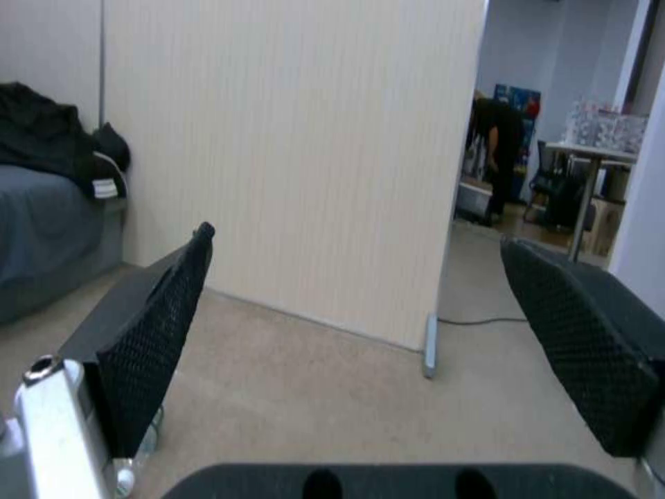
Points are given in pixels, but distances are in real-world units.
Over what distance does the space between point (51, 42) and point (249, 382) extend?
1.18m

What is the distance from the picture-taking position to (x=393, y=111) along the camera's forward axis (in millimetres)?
1062

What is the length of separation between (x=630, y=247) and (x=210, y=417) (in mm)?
1131

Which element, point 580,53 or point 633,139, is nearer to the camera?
point 633,139

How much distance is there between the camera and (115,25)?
3.817 ft

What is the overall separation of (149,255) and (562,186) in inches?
185.97

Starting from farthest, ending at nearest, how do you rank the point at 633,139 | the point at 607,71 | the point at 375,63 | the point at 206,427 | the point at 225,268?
the point at 607,71, the point at 633,139, the point at 225,268, the point at 375,63, the point at 206,427

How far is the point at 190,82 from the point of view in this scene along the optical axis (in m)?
1.15

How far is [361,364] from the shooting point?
1030mm

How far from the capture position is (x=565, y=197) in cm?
431.3

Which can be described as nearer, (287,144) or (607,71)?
(287,144)

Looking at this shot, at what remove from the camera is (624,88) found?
16.434 ft

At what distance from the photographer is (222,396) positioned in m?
0.81

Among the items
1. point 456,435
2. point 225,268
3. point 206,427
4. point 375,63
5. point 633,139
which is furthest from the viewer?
point 633,139

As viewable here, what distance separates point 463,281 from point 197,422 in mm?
1547

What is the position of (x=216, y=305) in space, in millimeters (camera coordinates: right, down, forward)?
(-408, 140, 1173)

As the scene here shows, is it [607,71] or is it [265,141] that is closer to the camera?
[265,141]

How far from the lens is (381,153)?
42.68 inches

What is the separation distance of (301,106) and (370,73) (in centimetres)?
23.1

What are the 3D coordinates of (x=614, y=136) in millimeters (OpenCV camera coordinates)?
(2123, -653, 2575)

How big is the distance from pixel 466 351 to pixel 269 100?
94.6 centimetres

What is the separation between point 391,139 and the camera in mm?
1074

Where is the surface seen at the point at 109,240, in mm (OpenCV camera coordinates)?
(-808, -30, 1212)
